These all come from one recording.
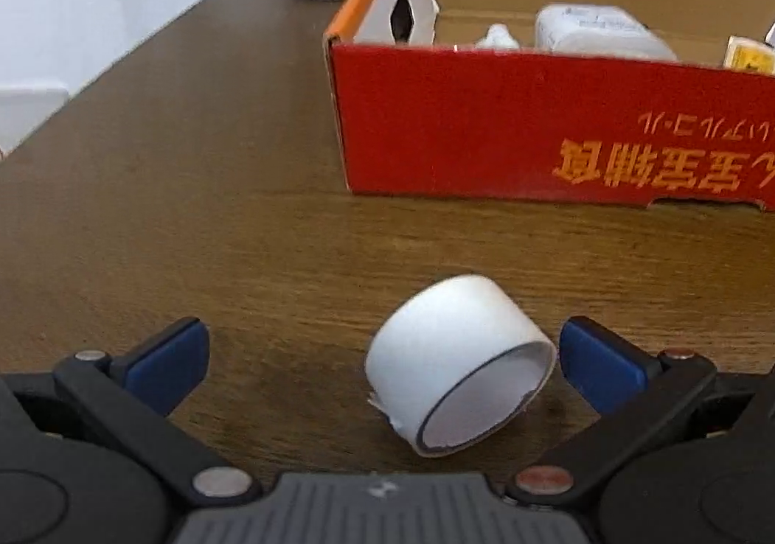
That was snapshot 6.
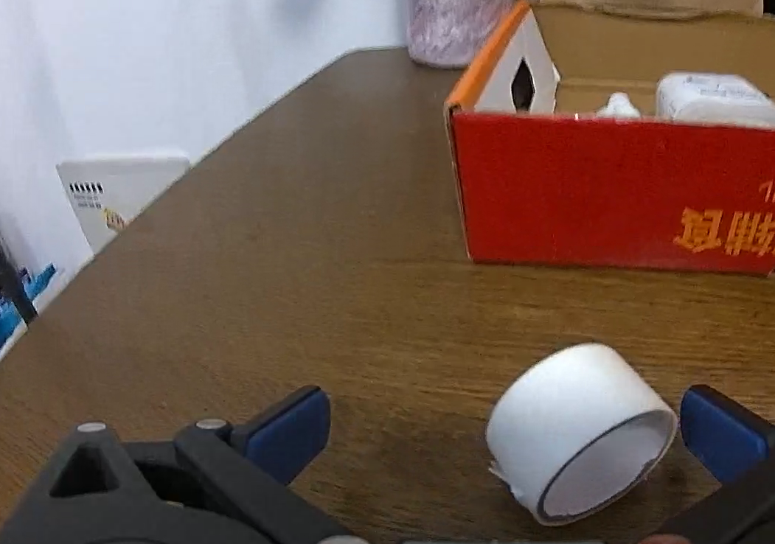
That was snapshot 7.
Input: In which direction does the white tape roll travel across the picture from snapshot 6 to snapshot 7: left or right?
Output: right
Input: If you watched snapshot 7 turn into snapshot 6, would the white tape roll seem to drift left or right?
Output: left
